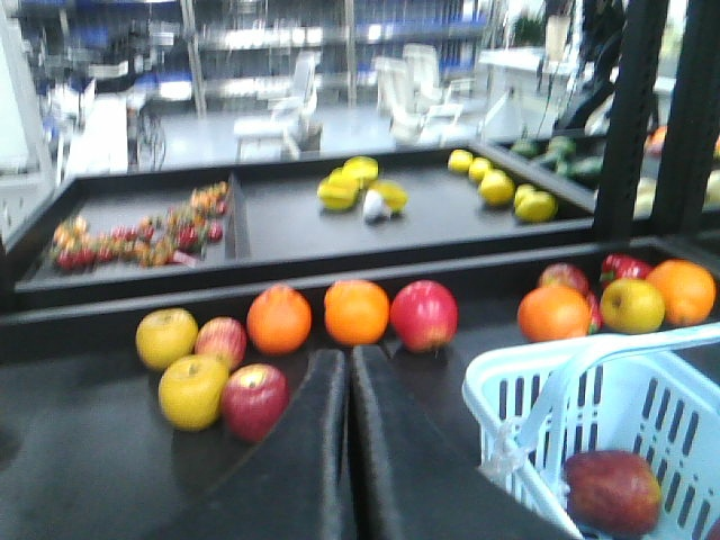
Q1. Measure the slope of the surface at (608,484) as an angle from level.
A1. About 35 degrees.

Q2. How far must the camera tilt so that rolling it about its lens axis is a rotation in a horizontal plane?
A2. About 64 degrees.

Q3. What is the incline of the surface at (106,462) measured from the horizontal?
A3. About 0 degrees.

